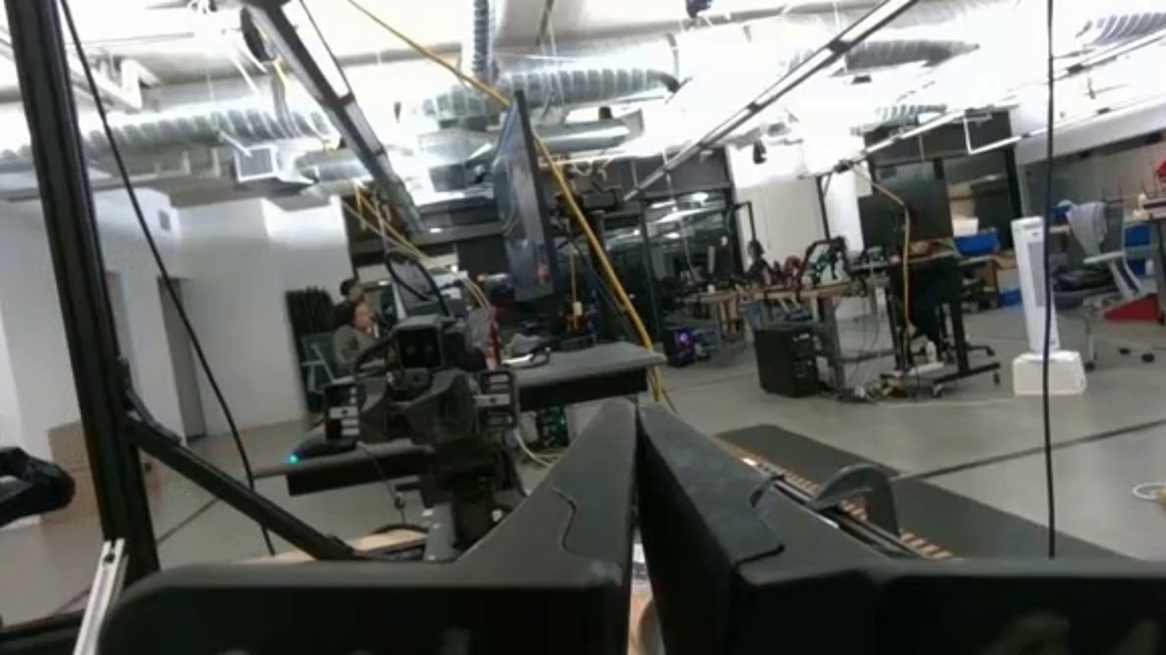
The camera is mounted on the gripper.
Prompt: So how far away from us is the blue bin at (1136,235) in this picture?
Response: 482.2 centimeters

